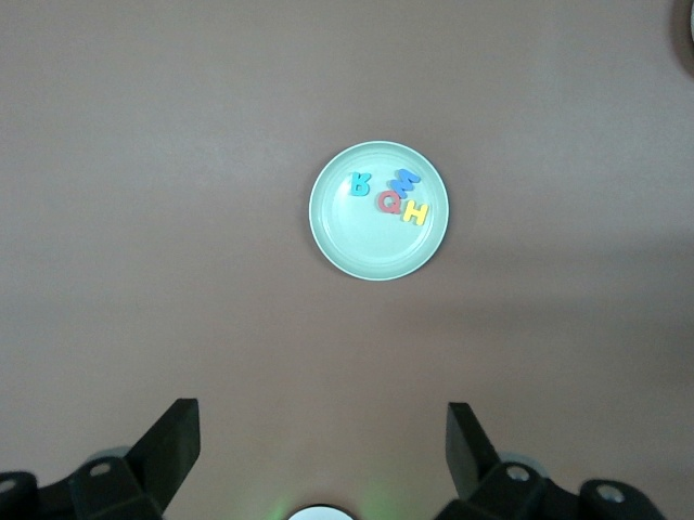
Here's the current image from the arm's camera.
how far apart the surface at (466, 129) and the surface at (303, 204)
=> roughly 26.3 cm
Estimate how far the surface at (483, 380) lies from the surface at (245, 206) in the physical scene.
=> 46.2 cm
Please report the distance between the lens and the surface at (483, 380).
=> It's about 67.1 cm away.
The surface at (303, 204) — depth?
=> I'd estimate 63.1 cm.
Give an estimate of the distance between the surface at (398, 259) and the surface at (438, 455).
=> ~34.0 cm
Work out how far the surface at (438, 455) is from the camera's viewpoint.
=> Around 69.6 cm.
